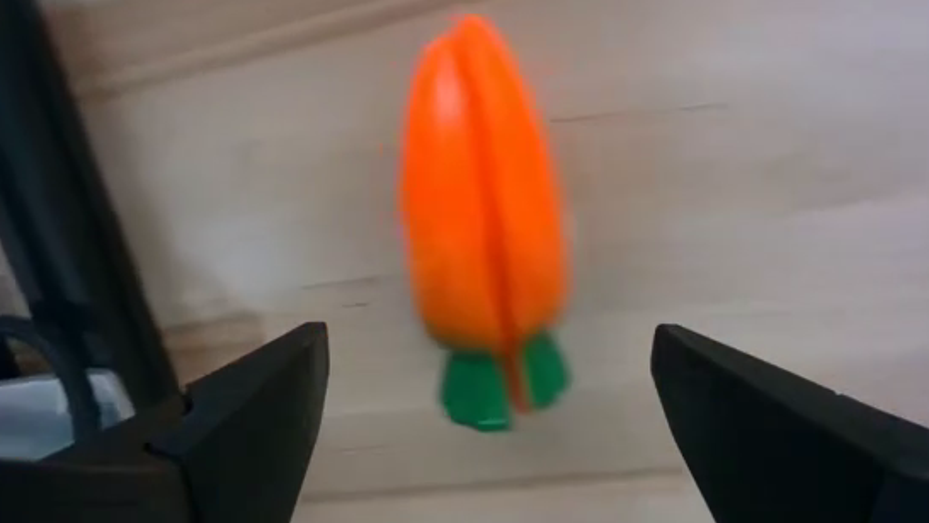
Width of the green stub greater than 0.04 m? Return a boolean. false
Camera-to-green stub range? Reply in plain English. The range from the camera to the green stub is 0.14 m.
